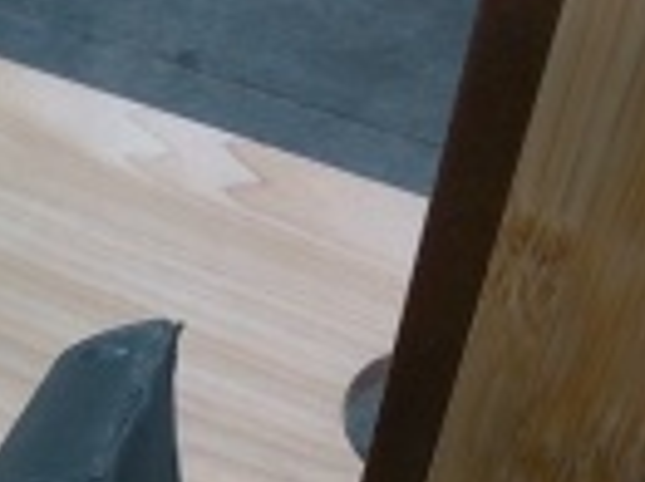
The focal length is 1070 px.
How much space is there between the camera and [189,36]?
1.479 meters

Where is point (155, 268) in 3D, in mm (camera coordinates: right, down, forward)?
(-55, 9, 354)

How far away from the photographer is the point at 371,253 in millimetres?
362

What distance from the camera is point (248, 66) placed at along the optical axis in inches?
56.84

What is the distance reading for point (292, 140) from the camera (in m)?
1.351

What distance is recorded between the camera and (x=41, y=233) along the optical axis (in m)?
0.364

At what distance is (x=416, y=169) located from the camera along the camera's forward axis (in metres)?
1.331

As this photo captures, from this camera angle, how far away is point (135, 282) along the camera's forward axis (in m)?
0.350

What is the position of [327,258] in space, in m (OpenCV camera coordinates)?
(0.002, 0.006, 0.360)

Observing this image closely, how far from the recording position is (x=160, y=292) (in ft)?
1.141

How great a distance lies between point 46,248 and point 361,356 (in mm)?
113

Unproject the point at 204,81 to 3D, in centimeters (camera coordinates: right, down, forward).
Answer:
(-15.4, -20.5, 141.9)

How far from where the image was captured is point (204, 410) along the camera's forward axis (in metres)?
0.317
